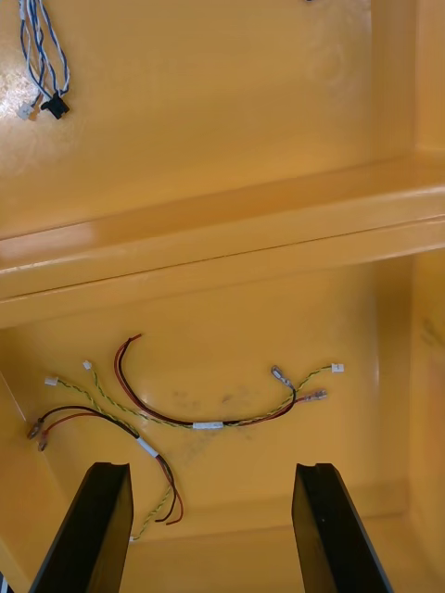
Operator: Of the two, the surface at (357, 230) and the surface at (376, 295), which is closest to the camera?
A) the surface at (357, 230)
B) the surface at (376, 295)
Robot: A)
Operator: Which has more distance from the camera: the surface at (50, 82) or the surface at (334, 315)?
A) the surface at (50, 82)
B) the surface at (334, 315)
Robot: B)
Operator: Depth of the surface at (283, 346) from the viewer?
A) 26cm
B) 63cm
C) 40cm
D) 99cm
Robot: A)
Operator: Is the surface at (315, 119) farther from the camera than the surface at (165, 558)?
A) Yes
B) No
Robot: B)
